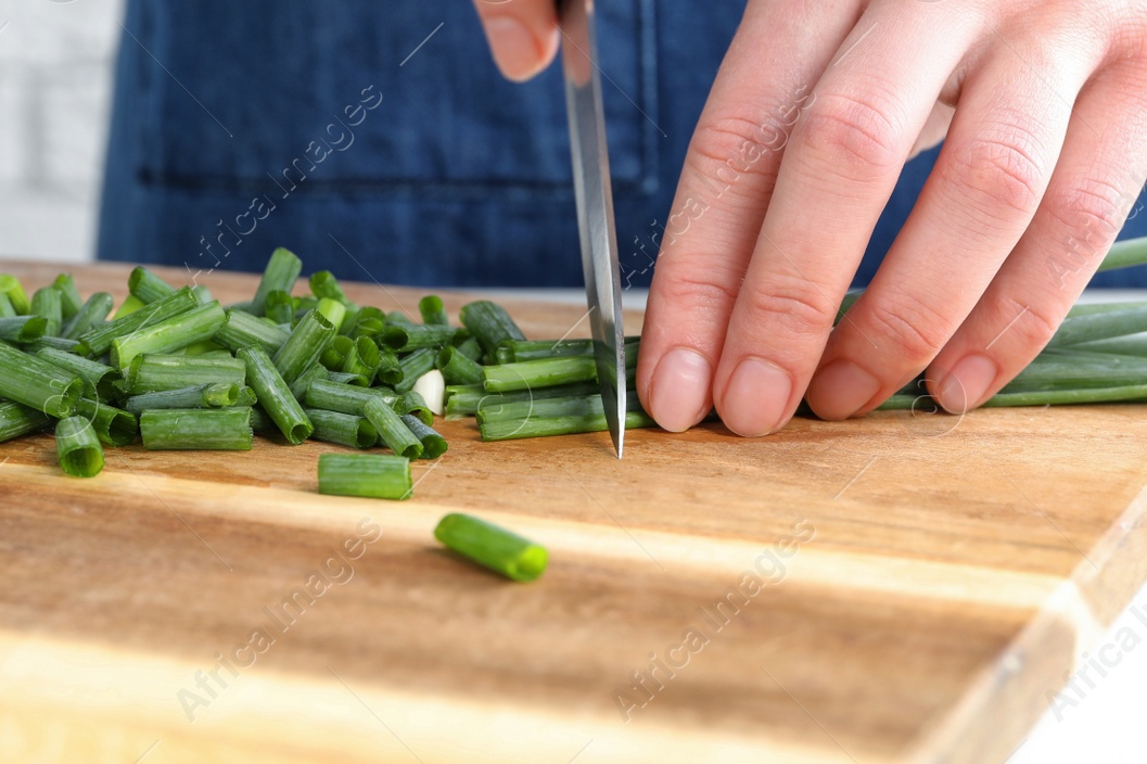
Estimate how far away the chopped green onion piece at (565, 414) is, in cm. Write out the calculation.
Opposite edges: (478, 424), (641, 408)
Physical span ≈ 3.2 cm
Span in pixels = √((641 - 478)² + (424 - 408)²) = 164 px
Focal length ≈ 4460 px
Depth = focal length × physical span / span in pixels = 4460 × 3.2 / 164 = 87.0 cm
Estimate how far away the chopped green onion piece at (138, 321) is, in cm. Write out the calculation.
Opposite edges: (81, 350), (196, 292)
Physical span ≈ 2.6 cm
Span in pixels = √((196 - 81)² + (350 - 292)²) = 129 px
Depth = focal length × physical span / span in pixels = 4460 × 2.6 / 129 = 89.9 cm
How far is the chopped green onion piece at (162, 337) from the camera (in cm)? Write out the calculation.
Opposite edges: (113, 359), (225, 311)
Physical span ≈ 2.4 cm
Span in pixels = √((225 - 113)² + (359 - 311)²) = 122 px
Depth = focal length × physical span / span in pixels = 4460 × 2.4 / 122 = 87.7 cm
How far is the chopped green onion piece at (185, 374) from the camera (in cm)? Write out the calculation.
Opposite edges: (125, 376), (245, 366)
Physical span ≈ 2.4 cm
Span in pixels = √((245 - 125)² + (376 - 366)²) = 120 px
Depth = focal length × physical span / span in pixels = 4460 × 2.4 / 120 = 89.2 cm
